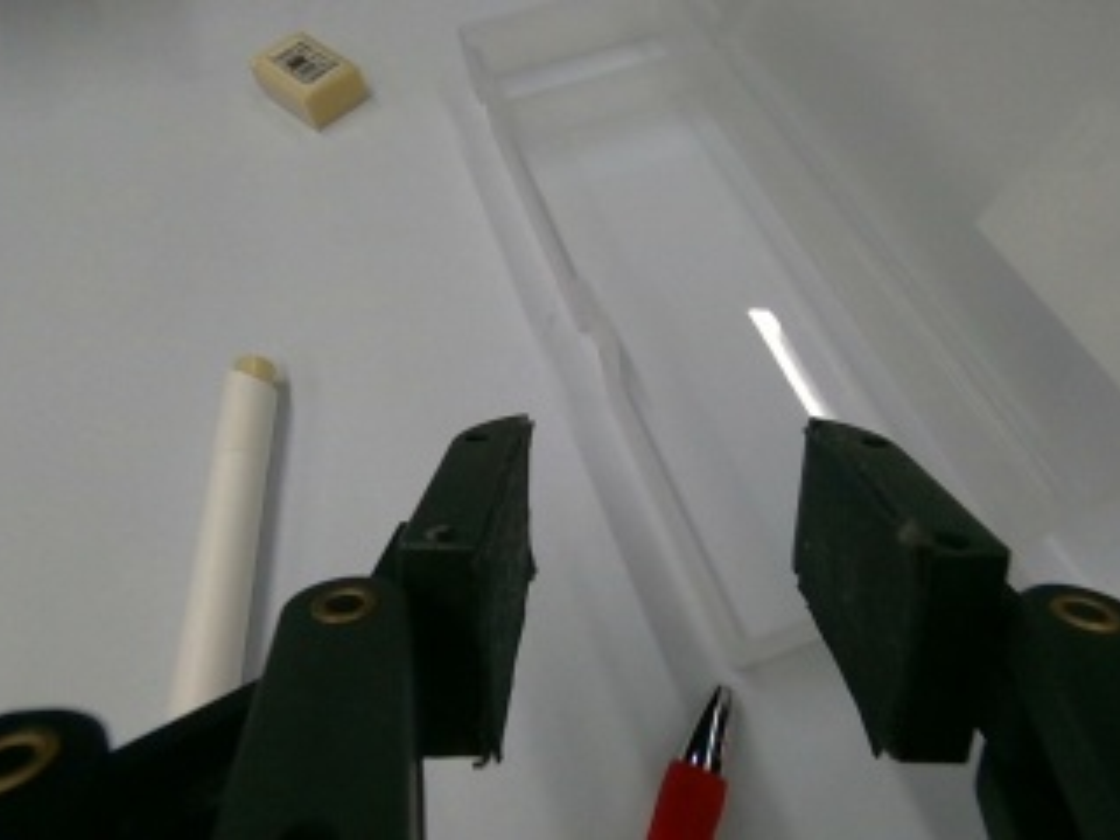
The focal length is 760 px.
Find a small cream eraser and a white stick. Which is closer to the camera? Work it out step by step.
Small cream eraser: pixel (309, 78), depth ≈ 24.2 cm
White stick: pixel (211, 642), depth ≈ 15.6 cm
Compare the depths: 15.6 < 24.2
Closer: white stick
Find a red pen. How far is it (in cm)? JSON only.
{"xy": [691, 796], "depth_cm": 13.2}
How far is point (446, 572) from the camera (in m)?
0.072
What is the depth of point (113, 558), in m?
0.174
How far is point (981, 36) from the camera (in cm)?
15.7
